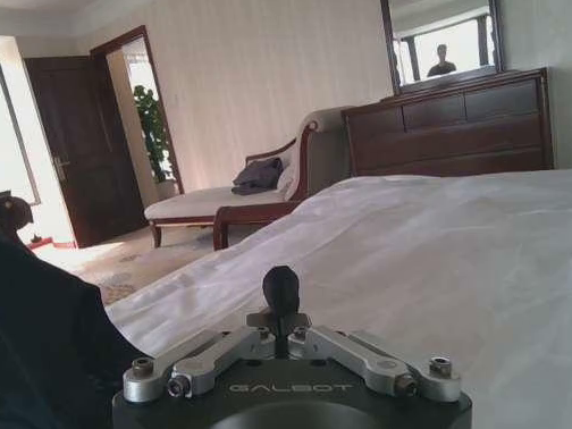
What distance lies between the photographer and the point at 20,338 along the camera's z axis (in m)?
0.383

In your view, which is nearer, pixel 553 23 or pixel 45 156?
pixel 553 23

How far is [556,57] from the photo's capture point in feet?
9.071

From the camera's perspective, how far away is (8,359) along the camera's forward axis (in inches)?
14.88

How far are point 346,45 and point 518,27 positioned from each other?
1.127m

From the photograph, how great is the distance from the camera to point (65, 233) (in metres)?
4.673

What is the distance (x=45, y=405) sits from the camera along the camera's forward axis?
1.214 ft

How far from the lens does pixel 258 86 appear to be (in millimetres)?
3871

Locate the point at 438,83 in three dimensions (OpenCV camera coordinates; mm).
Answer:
(1032, -891, 3095)

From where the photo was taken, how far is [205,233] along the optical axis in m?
4.189

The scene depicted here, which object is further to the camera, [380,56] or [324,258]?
[380,56]

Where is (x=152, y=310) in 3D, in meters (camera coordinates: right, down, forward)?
(-0.217, 0.156, 0.707)

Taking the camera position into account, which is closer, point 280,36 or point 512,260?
point 512,260

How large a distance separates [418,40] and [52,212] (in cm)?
401.1

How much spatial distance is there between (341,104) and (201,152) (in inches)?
61.71

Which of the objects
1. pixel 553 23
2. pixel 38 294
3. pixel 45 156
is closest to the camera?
pixel 38 294

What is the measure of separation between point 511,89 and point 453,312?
2370mm

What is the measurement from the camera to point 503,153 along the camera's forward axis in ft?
8.533

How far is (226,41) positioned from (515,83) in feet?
7.933

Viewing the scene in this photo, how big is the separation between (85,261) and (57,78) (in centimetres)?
200.9

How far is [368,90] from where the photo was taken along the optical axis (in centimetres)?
339.3

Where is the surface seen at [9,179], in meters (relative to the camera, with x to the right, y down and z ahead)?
(-3.244, -0.408, 4.969)

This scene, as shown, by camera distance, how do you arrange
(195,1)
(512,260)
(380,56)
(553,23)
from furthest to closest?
(195,1) > (380,56) > (553,23) > (512,260)
